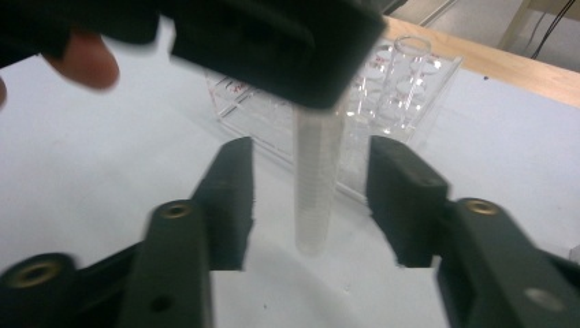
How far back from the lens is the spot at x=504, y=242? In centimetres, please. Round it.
around 6cm
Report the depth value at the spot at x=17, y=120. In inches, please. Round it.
around 10in
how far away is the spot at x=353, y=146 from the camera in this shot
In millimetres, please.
around 180mm
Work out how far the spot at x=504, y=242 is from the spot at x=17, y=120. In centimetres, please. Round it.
around 35cm
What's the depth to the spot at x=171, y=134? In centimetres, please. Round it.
around 25cm
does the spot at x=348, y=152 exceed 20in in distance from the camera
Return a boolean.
false
